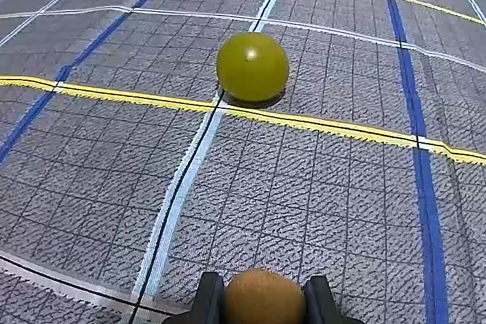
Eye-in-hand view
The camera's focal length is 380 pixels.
the green fruit grip opening	1.4 inches
the brown kiwi depth	4.2 inches
range the brown kiwi at pixel (264, 308) to the green fruit at pixel (251, 66)	4.6 inches
